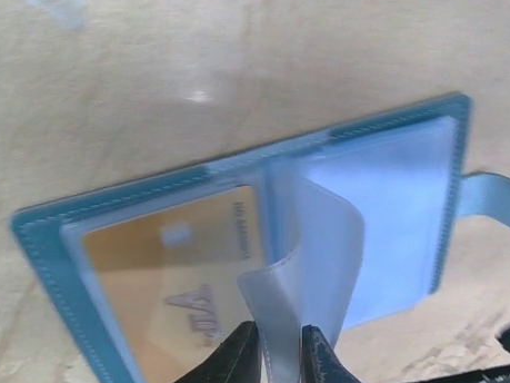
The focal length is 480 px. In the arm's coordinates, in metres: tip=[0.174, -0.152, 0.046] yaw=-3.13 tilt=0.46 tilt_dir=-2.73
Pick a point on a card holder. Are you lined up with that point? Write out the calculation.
Card holder: pixel (140, 248)
Spot straight below the gripper: (244, 266)
Offset right in the picture ≈ -0.033 m
Offset up in the picture ≈ 0.017 m
Picture right, in the arm's axes = (cos(yaw), sin(yaw)) = (cos(-3.13), sin(-3.13)) = (-1.000, -0.012)
Picture up, in the arm's axes = (-sin(yaw), cos(yaw)) = (0.012, -1.000)
Move = offset right × picture right + offset up × picture up = -0.033 × (-1.000, -0.012) + 0.017 × (0.012, -1.000) = (0.033, -0.017) m
Target = tip + move = (0.174, -0.152) + (0.033, -0.017) = (0.207, -0.169) m
Distance to move = √(0.033² + (-0.017)²) = 0.037 m
Lined up (within 0.02 m)? 0.037 ≥ 0.02, so no
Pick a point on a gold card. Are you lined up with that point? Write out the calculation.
Gold card: pixel (169, 257)
Spot straight below the gripper: (244, 266)
Offset right in the picture ≈ -0.025 m
Offset up in the picture ≈ 0.011 m
Picture right, in the arm's axes = (cos(yaw), sin(yaw)) = (cos(-3.13), sin(-3.13)) = (-1.000, -0.012)
Picture up, in the arm's axes = (-sin(yaw), cos(yaw)) = (0.012, -1.000)
Move = offset right × picture right + offset up × picture up = -0.025 × (-1.000, -0.012) + 0.011 × (0.012, -1.000) = (0.025, -0.011) m
Target = tip + move = (0.174, -0.152) + (0.025, -0.011) = (0.199, -0.163) m
Distance to move = √(0.025² + (-0.011)²) = 0.027 m
Lined up (within 0.02 m)? 0.027 ≥ 0.02, so no
